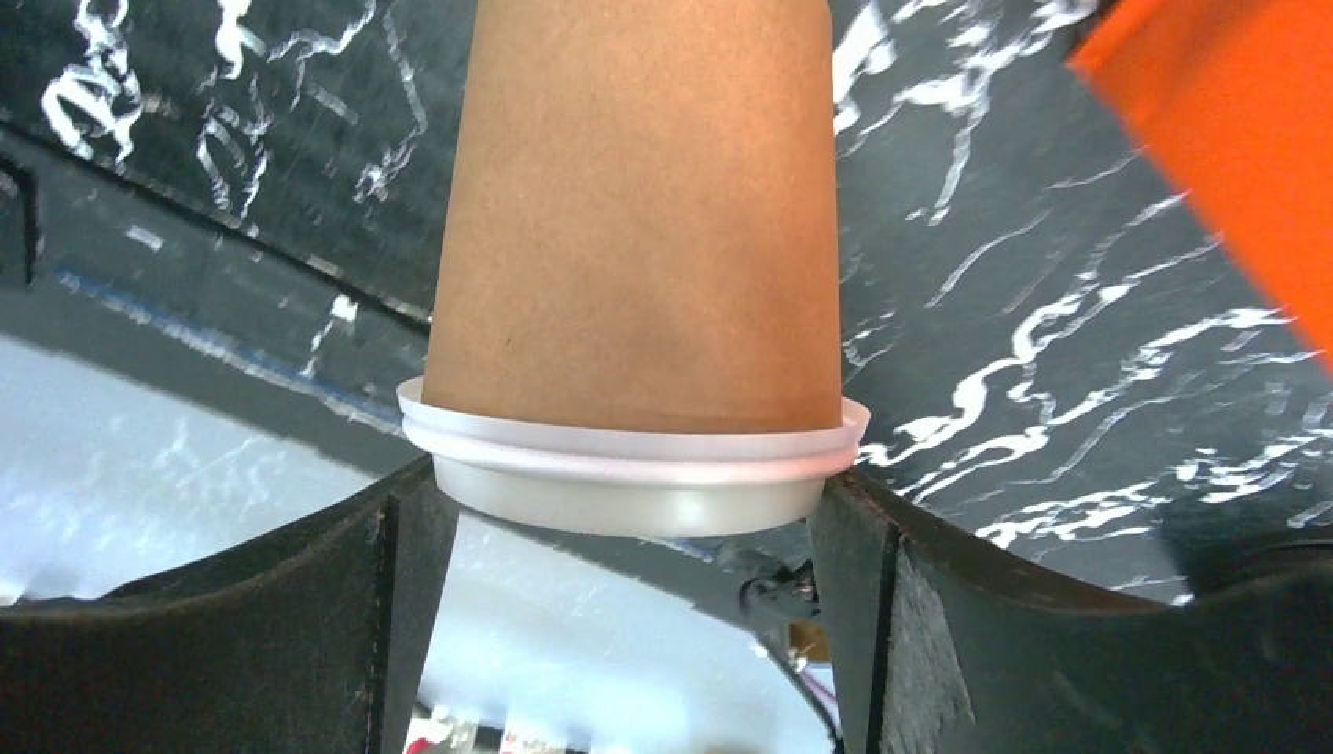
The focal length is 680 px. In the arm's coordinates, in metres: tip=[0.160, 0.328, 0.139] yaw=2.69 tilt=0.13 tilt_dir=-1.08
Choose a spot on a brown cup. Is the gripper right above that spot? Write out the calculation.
Brown cup: at (635, 297)
Spot straight below the gripper: (678, 180)
Gap right in the picture ~ 0.003 m
Gap up in the picture ~ 0.055 m (measured in the arm's xy plane; from this camera angle, the point appears below the landing spot)
Picture right, in the arm's axes = (cos(yaw), sin(yaw)) = (cos(2.69), sin(2.69)) = (-0.900, 0.436)
Picture up, in the arm's axes = (-sin(yaw), cos(yaw)) = (-0.436, -0.900)
Move = gap right * picture right + gap up * picture up = 0.003 * (-0.900, 0.436) + 0.055 * (-0.436, -0.900) = (-0.027, -0.048) m
Goal = tip + move = (0.160, 0.328) + (-0.027, -0.048) = (0.133, 0.280) m
Distance to move = sqrt((-0.027)**2 + (-0.048)**2) = 0.055 m
Lined up (within 0.02 m)? 0.055 >= 0.02, so no
